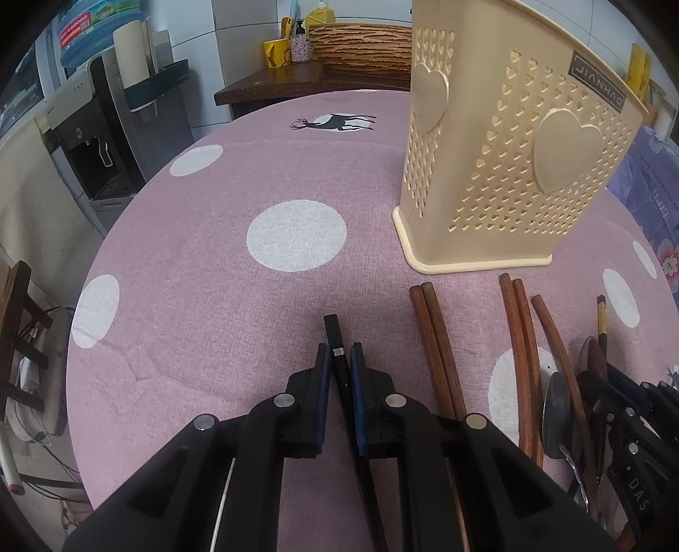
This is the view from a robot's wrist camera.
Query: How much is the distance from pixel (x=319, y=361) to pixel (x=394, y=365), in millimeters?
Result: 44 millimetres
Query: What distance separates pixel (x=477, y=398) from the camera, in millimeters?
Result: 115 millimetres
Query: What's the camera depth reading for pixel (x=319, y=361), in millimeters?
Result: 104 millimetres
Query: Find the depth of pixel (x=394, y=365). (Unit: millimeters)
Result: 127 millimetres
Query: Estimate the real-world distance between pixel (x=135, y=360) and pixel (x=175, y=343). (Unit: millimeters)
Result: 35 millimetres
